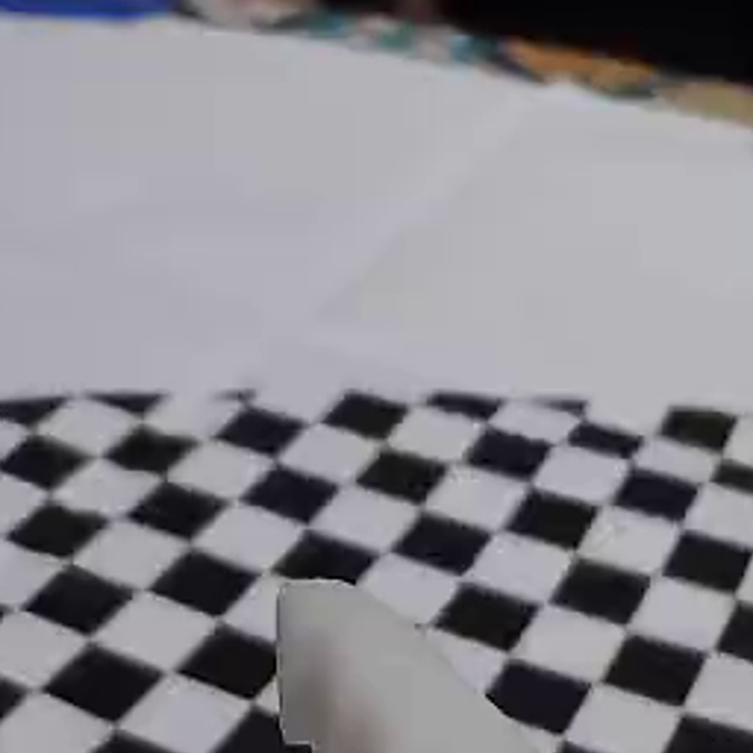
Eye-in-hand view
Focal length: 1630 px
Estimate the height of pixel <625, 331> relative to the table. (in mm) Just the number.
0

